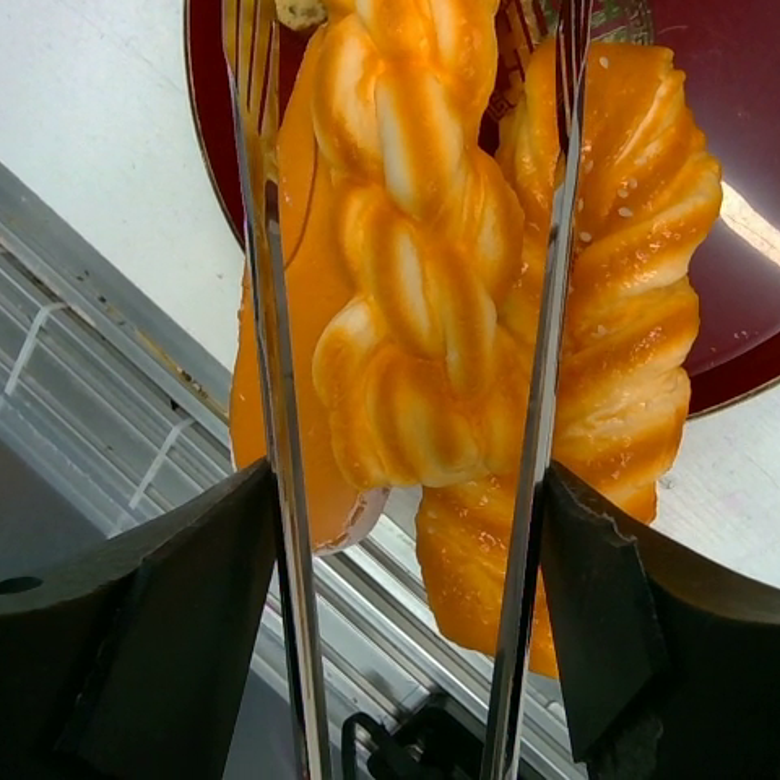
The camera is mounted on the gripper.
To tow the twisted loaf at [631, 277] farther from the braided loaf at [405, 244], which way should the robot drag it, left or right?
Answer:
right
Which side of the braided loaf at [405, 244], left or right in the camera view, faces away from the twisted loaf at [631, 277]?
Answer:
left
